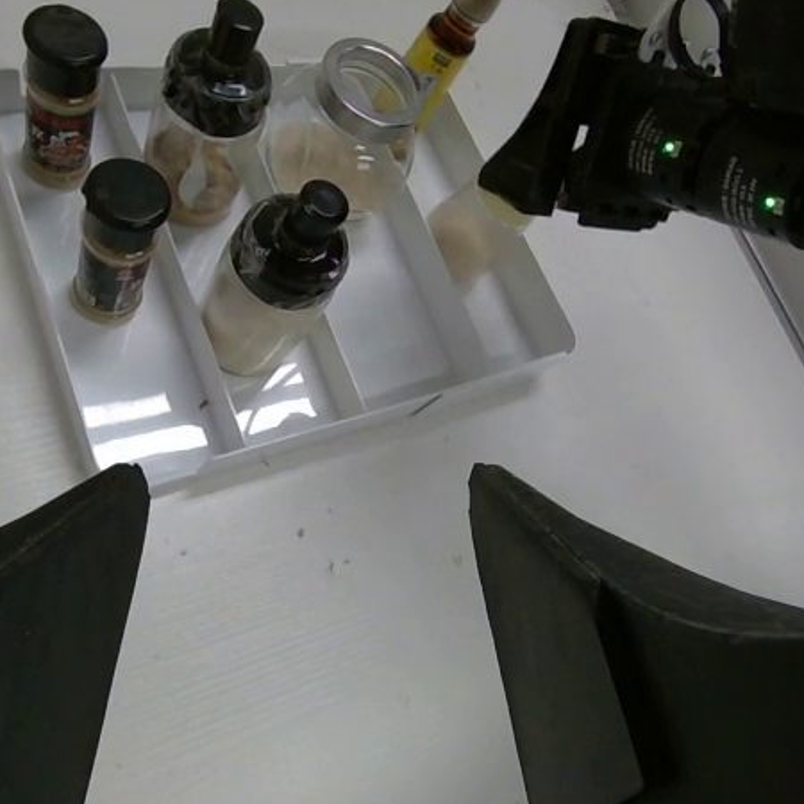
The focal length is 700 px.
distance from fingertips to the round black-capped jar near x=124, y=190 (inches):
9
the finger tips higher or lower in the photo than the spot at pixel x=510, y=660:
higher
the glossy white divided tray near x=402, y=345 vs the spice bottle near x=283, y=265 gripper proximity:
spice bottle
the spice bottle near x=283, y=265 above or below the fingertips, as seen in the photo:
above
